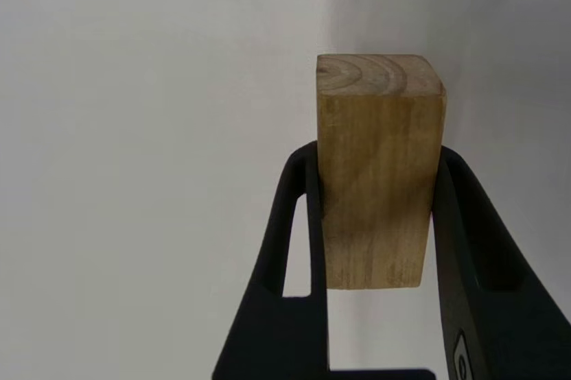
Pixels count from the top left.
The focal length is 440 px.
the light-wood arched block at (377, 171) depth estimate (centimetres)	10.8
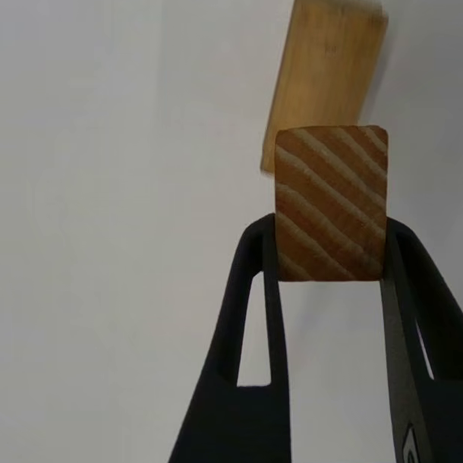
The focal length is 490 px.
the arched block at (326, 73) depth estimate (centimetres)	15.6
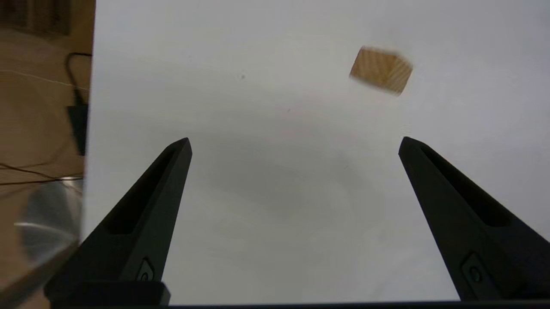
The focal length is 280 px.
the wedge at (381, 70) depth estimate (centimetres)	23.4
